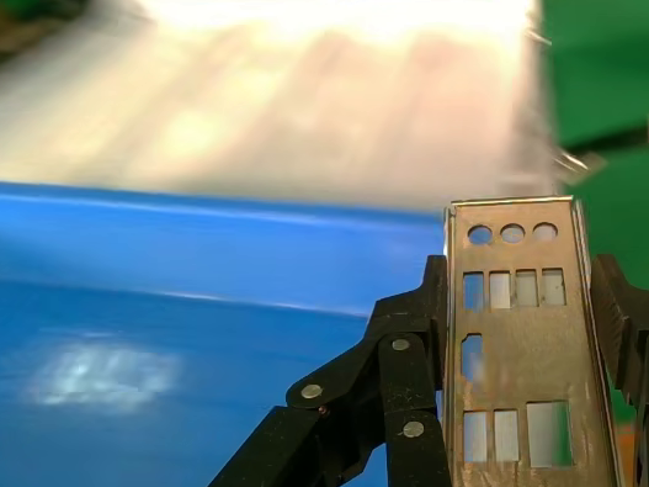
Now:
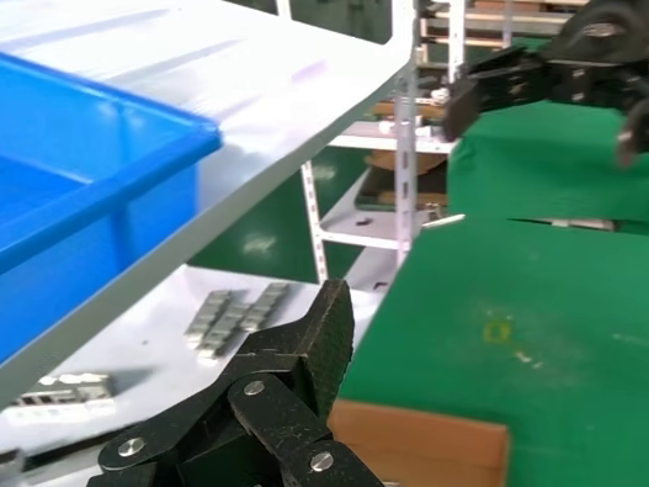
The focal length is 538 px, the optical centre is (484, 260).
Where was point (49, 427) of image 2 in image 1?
hidden
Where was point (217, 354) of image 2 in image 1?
hidden
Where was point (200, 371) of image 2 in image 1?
hidden
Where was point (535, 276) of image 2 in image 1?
out of view
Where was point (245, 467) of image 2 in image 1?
on the gripper
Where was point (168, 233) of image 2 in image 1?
hidden
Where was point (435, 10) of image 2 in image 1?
out of view
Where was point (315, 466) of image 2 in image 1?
on the gripper
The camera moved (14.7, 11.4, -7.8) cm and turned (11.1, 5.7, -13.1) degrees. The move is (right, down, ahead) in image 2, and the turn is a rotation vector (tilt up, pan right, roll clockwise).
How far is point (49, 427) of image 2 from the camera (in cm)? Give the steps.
Match in image 1: hidden, so can't triangulate
Depth by eye ≈ 67.5 cm
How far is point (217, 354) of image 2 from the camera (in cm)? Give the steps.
Match in image 1: hidden, so can't triangulate
Depth by eye ≈ 78.5 cm
